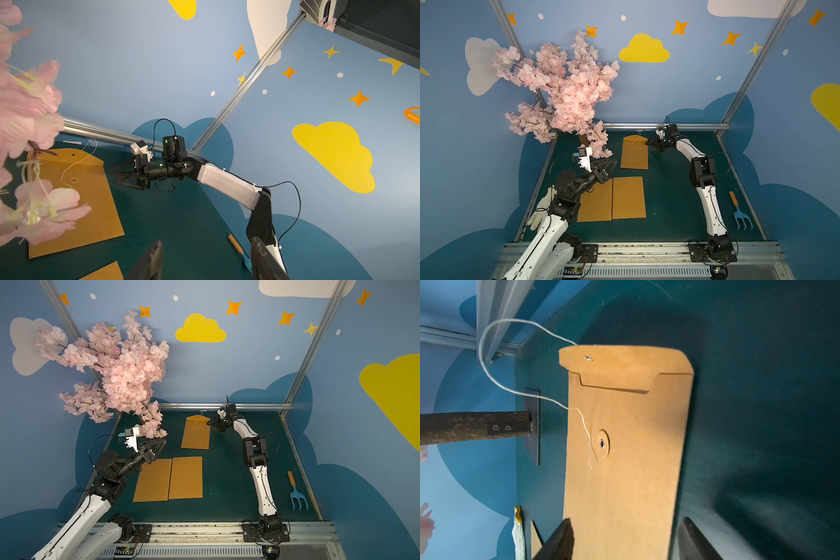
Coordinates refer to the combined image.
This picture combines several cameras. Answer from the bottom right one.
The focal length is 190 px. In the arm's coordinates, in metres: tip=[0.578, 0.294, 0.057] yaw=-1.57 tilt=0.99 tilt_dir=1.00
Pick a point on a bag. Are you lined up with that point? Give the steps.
Bag: pixel (626, 456)
Spot straight below the gripper: (670, 510)
Gap right in the picture ≈ -0.044 m
Gap up in the picture ≈ 0.026 m
Picture right, in the arm's axes = (cos(yaw), sin(yaw)) = (cos(-1.57), sin(-1.57)) = (0.001, -1.000)
Picture up, in the arm's axes = (-sin(yaw), cos(yaw)) = (1.000, 0.001)
Move = gap right · picture right + gap up · picture up = -0.044 · (0.001, -1.000) + 0.026 · (1.000, 0.001) = (0.026, 0.044) m
New position = tip + move = (0.578, 0.294) + (0.026, 0.044) = (0.604, 0.338) m
Distance to move = √(0.026² + 0.044²) = 0.051 m
Lined up (within 0.02 m)? 0.051 ≥ 0.02, so no
